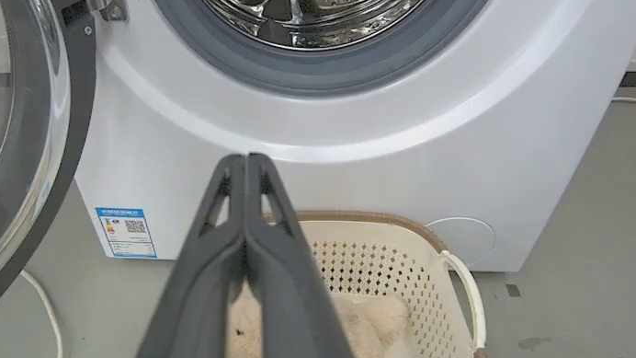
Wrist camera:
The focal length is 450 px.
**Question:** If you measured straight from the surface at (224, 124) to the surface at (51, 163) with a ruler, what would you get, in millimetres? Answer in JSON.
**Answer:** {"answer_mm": 240}

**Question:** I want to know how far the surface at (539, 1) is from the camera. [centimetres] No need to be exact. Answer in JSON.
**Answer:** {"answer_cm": 43}

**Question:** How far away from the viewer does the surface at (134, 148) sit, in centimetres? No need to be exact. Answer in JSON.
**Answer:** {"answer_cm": 52}

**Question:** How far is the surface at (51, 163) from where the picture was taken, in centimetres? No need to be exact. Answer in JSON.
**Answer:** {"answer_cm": 30}

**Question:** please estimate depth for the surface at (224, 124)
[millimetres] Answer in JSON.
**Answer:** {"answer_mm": 519}

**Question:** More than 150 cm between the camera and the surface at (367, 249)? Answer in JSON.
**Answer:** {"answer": false}

